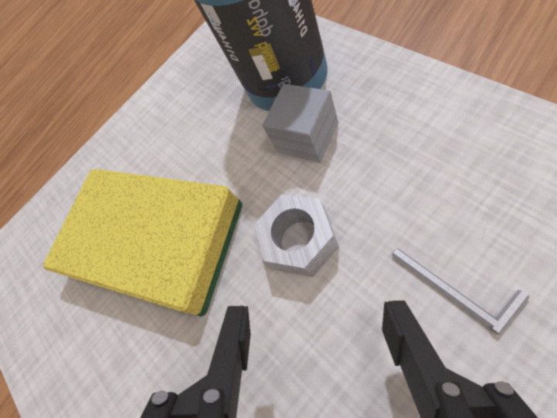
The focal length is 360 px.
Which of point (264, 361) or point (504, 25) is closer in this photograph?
point (264, 361)

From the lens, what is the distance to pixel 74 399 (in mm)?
211

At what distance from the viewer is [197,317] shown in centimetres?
20.8

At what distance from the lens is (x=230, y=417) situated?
0.346 feet

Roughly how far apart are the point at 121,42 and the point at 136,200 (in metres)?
0.21

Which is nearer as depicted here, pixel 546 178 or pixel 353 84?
pixel 546 178

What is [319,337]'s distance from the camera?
0.600 feet

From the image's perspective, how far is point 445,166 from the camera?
198 millimetres

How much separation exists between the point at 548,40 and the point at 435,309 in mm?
174

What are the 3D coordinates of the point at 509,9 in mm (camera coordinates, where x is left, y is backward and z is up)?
(-147, -227, 127)

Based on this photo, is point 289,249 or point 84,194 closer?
point 289,249

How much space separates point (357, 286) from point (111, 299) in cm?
15.7

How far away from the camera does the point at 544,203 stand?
17.6 centimetres

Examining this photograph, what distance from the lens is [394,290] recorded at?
7.12 inches

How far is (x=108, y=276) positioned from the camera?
0.21 m

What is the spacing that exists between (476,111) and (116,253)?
0.745 ft

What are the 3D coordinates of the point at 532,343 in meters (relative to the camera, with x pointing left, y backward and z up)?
(-0.110, -0.155, -0.058)
